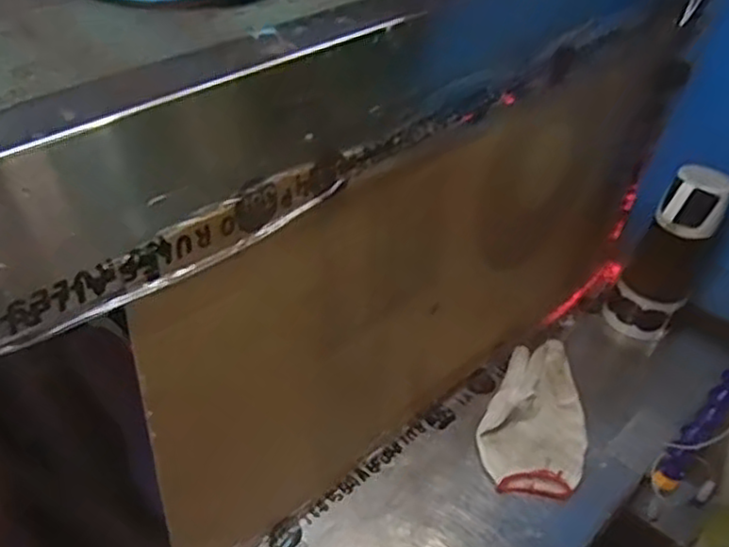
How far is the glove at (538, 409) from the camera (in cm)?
70.8
